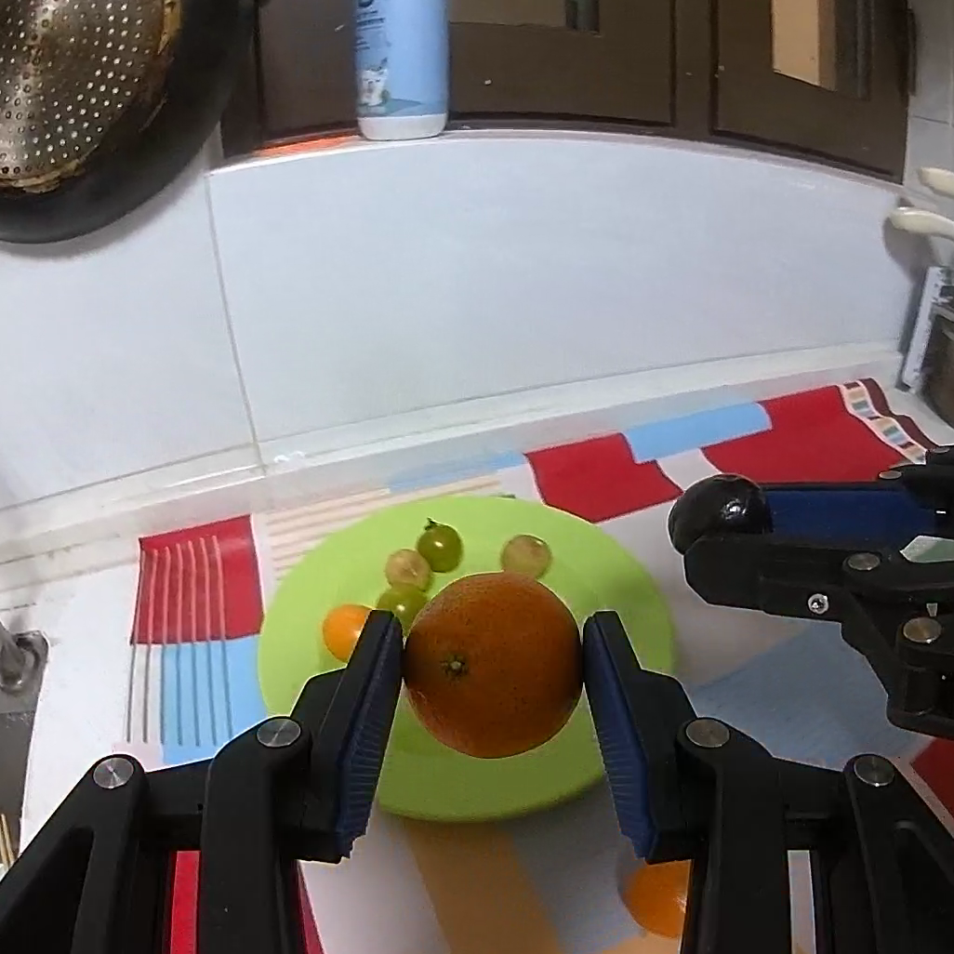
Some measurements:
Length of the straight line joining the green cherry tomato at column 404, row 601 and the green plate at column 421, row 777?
9.8 centimetres

